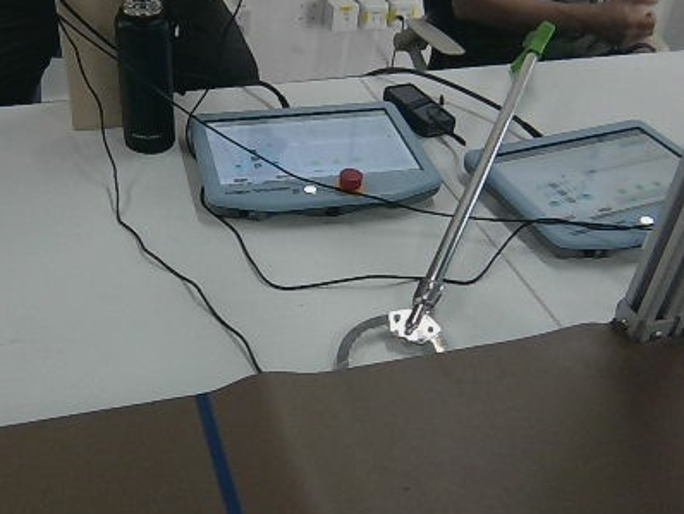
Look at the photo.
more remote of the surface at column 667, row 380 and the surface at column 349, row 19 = the surface at column 349, row 19
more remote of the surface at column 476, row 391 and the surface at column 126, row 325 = the surface at column 126, row 325
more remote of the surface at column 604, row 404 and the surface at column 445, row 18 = the surface at column 445, row 18
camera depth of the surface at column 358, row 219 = 97.7 cm
